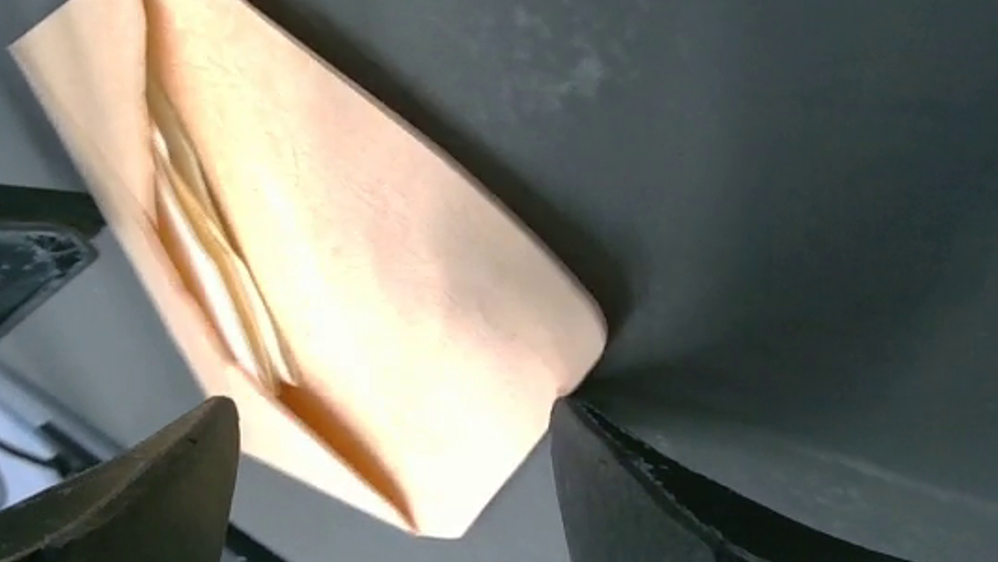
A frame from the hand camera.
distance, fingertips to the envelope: 4 cm
